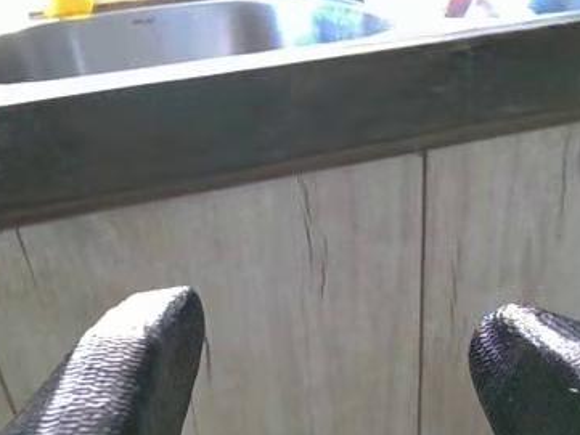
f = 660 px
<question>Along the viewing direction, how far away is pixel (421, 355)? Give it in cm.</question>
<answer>Approx. 66.2 centimeters.</answer>
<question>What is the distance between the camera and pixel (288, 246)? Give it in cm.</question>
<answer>Approx. 56.2 centimeters.</answer>
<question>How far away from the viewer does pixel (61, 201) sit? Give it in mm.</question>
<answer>Approx. 486 millimeters.</answer>
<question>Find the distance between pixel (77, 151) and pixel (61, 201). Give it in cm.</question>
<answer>Approx. 4.1 centimeters.</answer>
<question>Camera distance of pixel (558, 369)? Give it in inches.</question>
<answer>Approx. 3.1 inches.</answer>
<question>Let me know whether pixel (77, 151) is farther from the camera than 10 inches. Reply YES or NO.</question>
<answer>YES.</answer>
